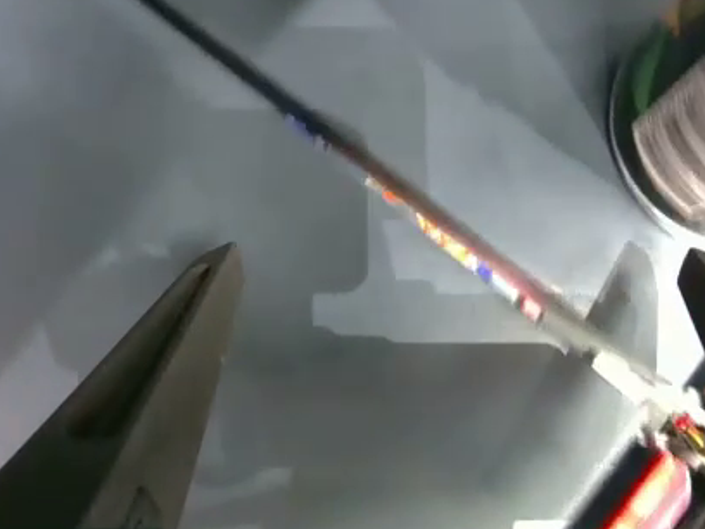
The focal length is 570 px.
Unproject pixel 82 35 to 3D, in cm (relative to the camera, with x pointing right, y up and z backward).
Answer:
(-7.4, 6.3, -17.1)

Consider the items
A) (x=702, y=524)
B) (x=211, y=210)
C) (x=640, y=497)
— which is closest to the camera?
(x=640, y=497)

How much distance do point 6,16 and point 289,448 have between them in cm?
14.3

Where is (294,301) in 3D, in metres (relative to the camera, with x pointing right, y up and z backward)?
(-0.015, -0.010, -0.152)

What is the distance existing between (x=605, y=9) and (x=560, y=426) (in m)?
0.11

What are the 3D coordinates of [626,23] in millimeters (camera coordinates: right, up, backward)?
(73, 64, -148)

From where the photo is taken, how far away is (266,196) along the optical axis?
0.16m

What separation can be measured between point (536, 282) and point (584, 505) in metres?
0.06

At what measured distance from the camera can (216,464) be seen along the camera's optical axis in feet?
0.49

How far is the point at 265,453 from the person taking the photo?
0.15 metres

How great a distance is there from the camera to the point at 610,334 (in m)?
0.14

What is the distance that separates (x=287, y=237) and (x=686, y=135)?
0.321 ft

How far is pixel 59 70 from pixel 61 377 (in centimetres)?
8.4

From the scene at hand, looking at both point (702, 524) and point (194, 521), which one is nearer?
point (194, 521)

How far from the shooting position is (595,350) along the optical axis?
0.14 metres

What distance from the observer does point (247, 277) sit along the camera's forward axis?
15.4cm

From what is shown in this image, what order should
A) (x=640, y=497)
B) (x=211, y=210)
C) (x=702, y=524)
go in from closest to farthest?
(x=640, y=497), (x=211, y=210), (x=702, y=524)

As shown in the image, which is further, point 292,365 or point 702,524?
point 702,524

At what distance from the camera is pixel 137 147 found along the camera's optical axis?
164mm

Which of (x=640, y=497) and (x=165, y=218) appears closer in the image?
(x=640, y=497)

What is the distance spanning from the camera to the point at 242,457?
148 millimetres

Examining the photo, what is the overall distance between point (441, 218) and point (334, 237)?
2.8 cm

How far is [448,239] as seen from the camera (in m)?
0.15
